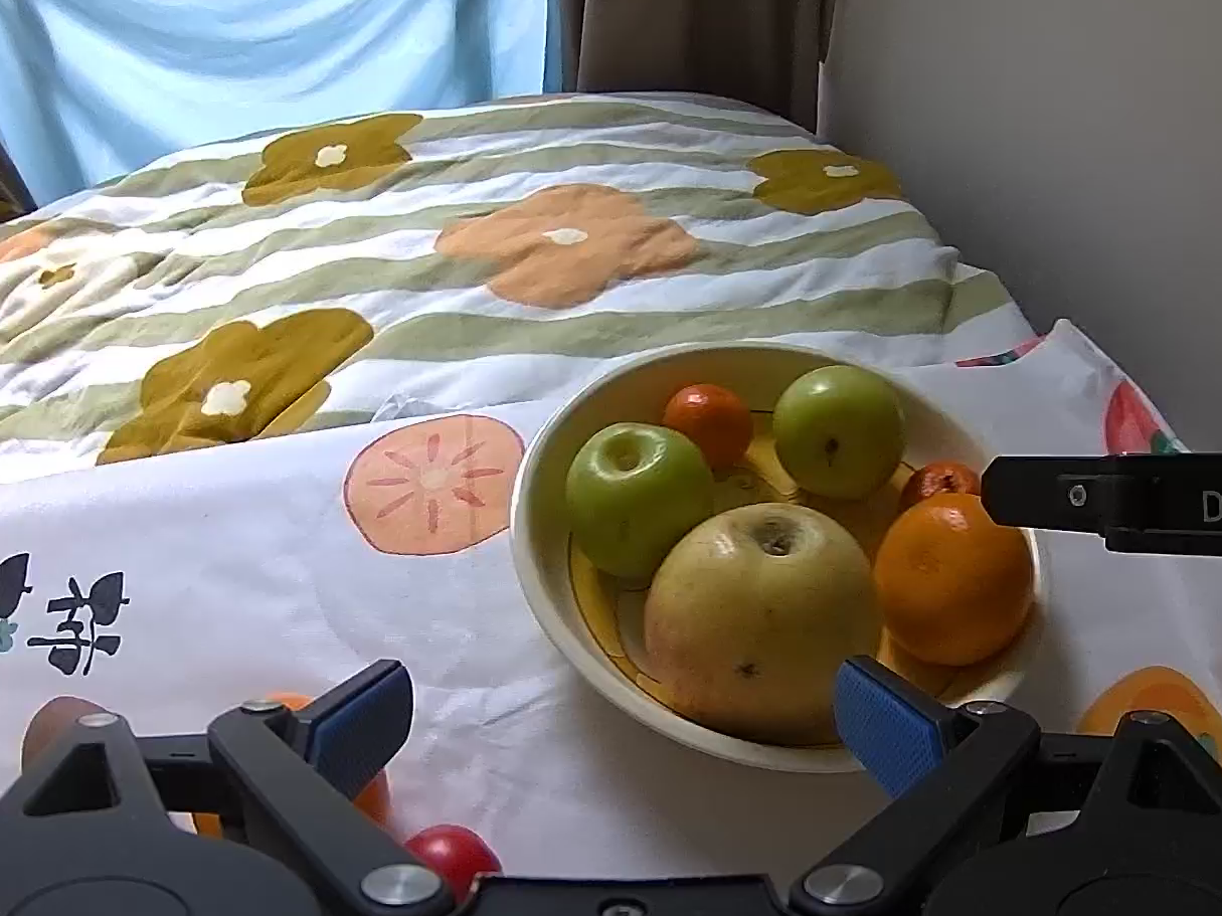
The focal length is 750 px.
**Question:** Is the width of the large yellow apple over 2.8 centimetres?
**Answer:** yes

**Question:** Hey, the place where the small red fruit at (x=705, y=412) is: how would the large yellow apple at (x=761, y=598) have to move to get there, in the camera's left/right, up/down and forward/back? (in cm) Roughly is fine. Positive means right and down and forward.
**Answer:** 0, -6, 10

